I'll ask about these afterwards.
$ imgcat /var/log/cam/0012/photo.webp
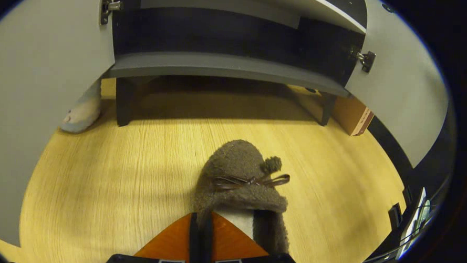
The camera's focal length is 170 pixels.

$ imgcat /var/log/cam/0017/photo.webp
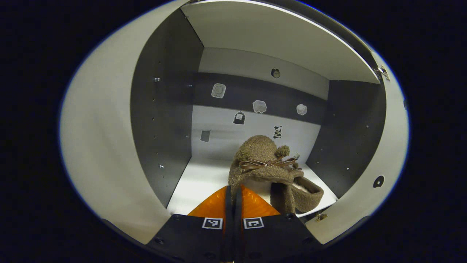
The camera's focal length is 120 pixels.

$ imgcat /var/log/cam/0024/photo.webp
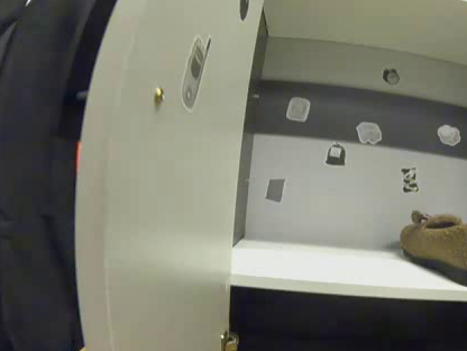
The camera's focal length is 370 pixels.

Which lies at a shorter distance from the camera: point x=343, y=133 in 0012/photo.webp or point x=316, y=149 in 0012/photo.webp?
point x=316, y=149 in 0012/photo.webp
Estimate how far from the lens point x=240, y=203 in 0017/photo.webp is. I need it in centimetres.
8.3 cm
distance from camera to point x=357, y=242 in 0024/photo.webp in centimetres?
58.2 cm
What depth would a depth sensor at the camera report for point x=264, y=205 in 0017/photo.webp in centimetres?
7.9 cm
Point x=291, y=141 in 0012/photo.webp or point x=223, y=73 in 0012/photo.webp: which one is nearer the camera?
point x=223, y=73 in 0012/photo.webp
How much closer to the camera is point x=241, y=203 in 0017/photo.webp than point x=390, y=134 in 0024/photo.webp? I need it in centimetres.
49.9 cm
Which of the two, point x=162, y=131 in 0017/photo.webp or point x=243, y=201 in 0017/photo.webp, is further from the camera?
point x=162, y=131 in 0017/photo.webp
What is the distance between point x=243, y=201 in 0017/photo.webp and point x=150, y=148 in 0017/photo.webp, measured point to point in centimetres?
14.6 cm
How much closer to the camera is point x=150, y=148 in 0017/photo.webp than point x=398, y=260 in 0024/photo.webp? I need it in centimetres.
32.8 cm
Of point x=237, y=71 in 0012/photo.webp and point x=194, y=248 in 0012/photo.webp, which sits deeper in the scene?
point x=237, y=71 in 0012/photo.webp
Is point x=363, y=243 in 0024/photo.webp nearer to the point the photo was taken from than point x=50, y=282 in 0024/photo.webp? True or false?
true
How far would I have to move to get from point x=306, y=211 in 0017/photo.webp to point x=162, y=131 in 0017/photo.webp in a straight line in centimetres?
32.2 cm
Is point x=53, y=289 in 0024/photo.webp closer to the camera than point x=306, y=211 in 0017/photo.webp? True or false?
false
